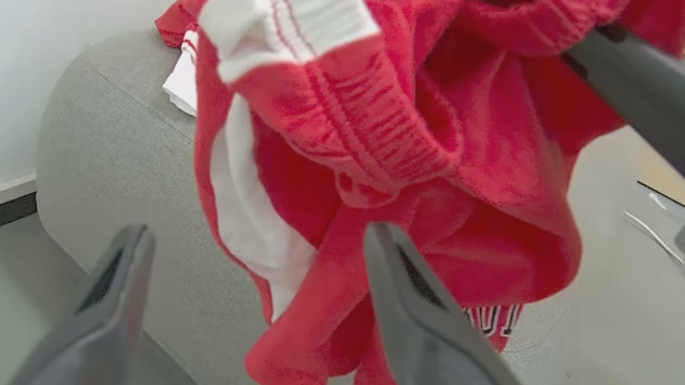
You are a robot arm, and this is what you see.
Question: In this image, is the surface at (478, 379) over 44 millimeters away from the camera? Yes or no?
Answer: yes

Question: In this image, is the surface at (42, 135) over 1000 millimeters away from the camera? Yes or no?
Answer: no

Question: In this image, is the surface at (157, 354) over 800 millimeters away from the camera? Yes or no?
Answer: no

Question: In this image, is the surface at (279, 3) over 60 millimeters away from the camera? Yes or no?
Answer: yes

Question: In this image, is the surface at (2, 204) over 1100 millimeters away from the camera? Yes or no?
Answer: no

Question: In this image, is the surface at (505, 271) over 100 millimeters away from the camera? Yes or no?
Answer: yes

